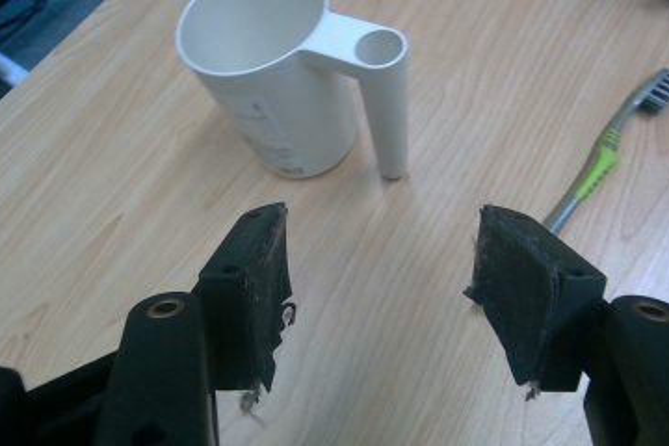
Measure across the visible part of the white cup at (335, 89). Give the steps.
Real span ~ 9.1 cm
Edge pixels: (209, 89), (406, 89)
Span in pixels = 406 - 209 = 197 px
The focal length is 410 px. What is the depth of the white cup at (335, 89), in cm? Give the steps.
Distance = focal length * real span / span in pixels = 410 * 9.1 / 197 = 18.9 cm
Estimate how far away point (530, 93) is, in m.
0.25
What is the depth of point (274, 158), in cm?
23.6
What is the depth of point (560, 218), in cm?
21.2
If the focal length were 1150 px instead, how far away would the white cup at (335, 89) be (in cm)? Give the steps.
Distance = focal length * real span / span in pixels = 1150 * 9.1 / 197 = 53.1 cm
